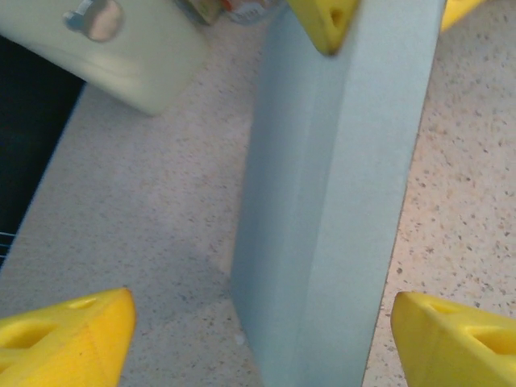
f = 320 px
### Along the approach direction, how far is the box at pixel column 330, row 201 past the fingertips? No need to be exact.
about 3 cm

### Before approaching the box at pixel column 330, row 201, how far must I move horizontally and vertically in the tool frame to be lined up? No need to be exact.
2 cm right; 2 cm up

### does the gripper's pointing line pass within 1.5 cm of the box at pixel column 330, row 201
no

